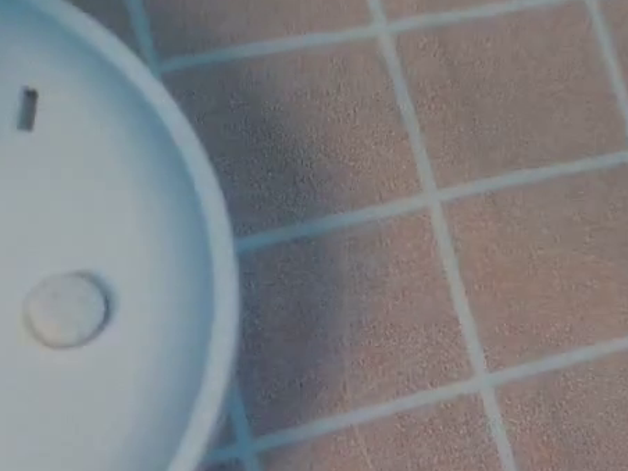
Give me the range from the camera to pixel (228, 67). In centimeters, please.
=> 24.2 centimeters
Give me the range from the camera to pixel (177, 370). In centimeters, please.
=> 20.1 centimeters
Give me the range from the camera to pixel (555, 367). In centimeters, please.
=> 23.3 centimeters
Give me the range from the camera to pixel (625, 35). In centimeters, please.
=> 24.7 centimeters
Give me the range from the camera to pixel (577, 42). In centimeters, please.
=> 24.6 centimeters
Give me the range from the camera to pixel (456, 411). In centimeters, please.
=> 23.1 centimeters
